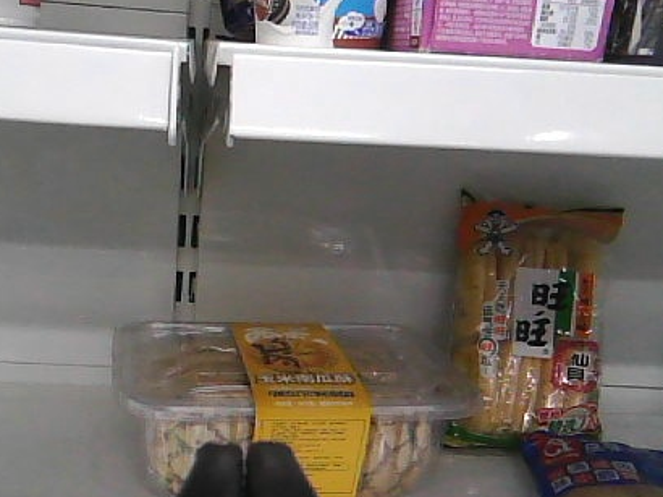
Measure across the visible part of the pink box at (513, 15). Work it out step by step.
Physical size ≈ 9.7 cm
Opposite edges: (395, 8), (608, 21)
Size in pixels = √((608 - 395)² + (21 - 8)²) = 213 px
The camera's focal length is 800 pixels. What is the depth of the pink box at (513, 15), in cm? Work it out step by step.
Distance from the camera = focal length × physical size / size in pixels = 800 × 9.7 / 213 = 36.4 cm
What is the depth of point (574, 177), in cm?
67.0
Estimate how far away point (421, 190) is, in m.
0.67
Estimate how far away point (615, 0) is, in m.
0.37
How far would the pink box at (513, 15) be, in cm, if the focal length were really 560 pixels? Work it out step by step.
Distance from the camera = focal length × physical size / size in pixels = 560 × 9.7 / 213 = 25.5 cm
